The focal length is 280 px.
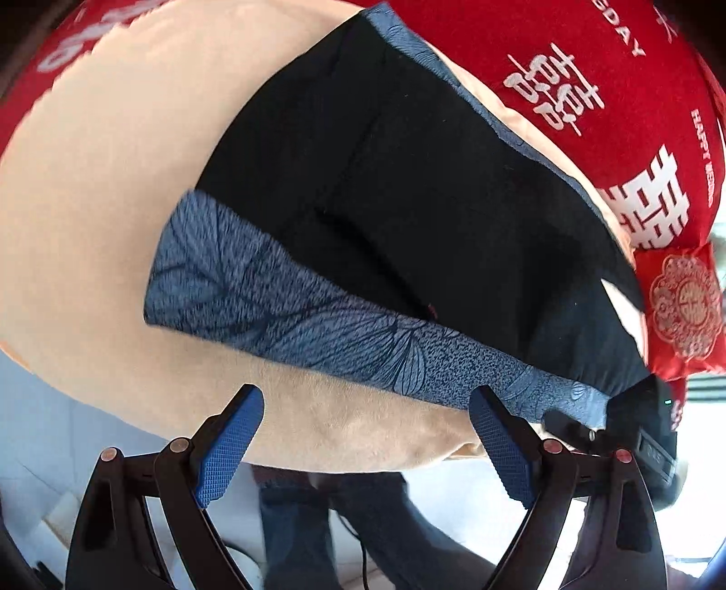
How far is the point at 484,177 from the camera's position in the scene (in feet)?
0.690

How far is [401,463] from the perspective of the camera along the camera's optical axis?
7.36 inches

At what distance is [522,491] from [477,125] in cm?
32.1

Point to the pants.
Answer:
[386,182]

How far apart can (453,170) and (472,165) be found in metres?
0.033

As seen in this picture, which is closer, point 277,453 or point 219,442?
point 219,442

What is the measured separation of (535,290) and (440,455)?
6.27 inches

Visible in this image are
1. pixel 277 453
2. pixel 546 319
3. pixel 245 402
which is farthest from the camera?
pixel 546 319

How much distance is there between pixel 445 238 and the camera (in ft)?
0.578

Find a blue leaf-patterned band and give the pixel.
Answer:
(291, 309)

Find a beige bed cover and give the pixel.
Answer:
(114, 159)

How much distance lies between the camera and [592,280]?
227mm

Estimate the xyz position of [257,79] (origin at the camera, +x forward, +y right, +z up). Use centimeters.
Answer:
(13.1, -7.3, 15.6)

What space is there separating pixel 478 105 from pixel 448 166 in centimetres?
18.0

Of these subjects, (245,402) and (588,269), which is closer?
(245,402)

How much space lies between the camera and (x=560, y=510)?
0.041m

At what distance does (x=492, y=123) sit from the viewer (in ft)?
0.901

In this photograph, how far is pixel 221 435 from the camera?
7.4cm

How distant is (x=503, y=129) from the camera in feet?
0.955

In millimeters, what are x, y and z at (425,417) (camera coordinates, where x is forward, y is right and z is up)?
(171, 39, -70)

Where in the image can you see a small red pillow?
[681,309]
